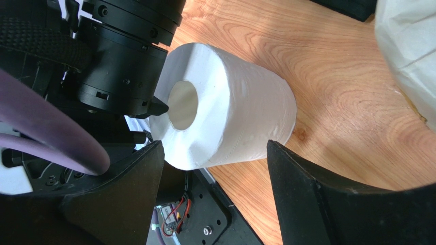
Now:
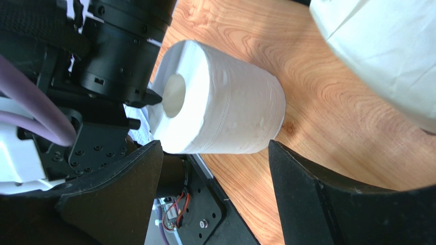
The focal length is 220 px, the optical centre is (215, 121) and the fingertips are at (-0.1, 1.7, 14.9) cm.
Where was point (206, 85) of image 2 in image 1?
[226, 99]
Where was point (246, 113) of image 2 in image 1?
[262, 124]
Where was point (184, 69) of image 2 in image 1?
[195, 76]
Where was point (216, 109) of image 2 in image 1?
[235, 124]
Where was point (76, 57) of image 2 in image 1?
[73, 69]
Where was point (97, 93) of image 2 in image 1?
[99, 108]
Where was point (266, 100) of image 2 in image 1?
[280, 107]
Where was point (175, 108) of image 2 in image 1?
[183, 117]
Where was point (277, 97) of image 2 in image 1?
[289, 103]
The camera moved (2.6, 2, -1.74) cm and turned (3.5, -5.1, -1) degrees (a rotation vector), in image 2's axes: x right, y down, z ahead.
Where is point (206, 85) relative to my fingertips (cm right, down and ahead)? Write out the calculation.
Same point in image 1: (226, 99)
Lens distortion: small
Corrected for the turn = (226, 99) rotated by (-3.5, 5.1, 1) degrees = (246, 113)
Disparity in x = 246 - 206 = 40 px
Pixels from centre = 246 - 215 = 31 px
Depth = (focal length * move right - pixels from centre * move ahead) / disparity = (220 * 2.6 - 31 * (-1.74)) / 40 = (572 - (-53.94)) / 40 = 625.94 / 40 = 15.6 cm
Right of the camera = (x - centre x) * depth / focal length = (206 - 215) * 15.6 / 220 = -0.6 cm
Down from the camera = (y - centre y) * depth / focal length = (85 - 121) * 15.6 / 220 = -2.6 cm
From the fingertips = (right, down, depth) - fingertips = (-0.6, -2.6, 15.6) - (-0.1, 1.7, 14.9) = (-0.5, -4.3, 0.7) cm
Between the fingers? no
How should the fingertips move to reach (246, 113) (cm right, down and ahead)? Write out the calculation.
Same point in image 1: (262, 124)
Lens distortion: small
Corrected for the turn = (262, 124) rotated by (-3.5, 5.1, 1) degrees = (283, 139)
Disparity in x = 283 - 246 = 37 px
Pixels from centre = 283 - 215 = 68 px
Depth = (focal length * move right - pixels from centre * move ahead) / disparity = (220 * 2.6 - 68 * (-1.74)) / 37 = (572 - (-118.32)) / 37 = 690.32 / 37 = 18.7 cm
Right of the camera = (x - centre x) * depth / focal length = (246 - 215) * 18.7 / 220 = 2.6 cm
Down from the camera = (y - centre y) * depth / focal length = (113 - 121) * 18.7 / 220 = -0.7 cm
From the fingertips = (right, down, depth) - fingertips = (2.6, -0.7, 18.7) - (-0.1, 1.7, 14.9) = (2.7, -2.4, 3.8) cm
Between the fingers? no
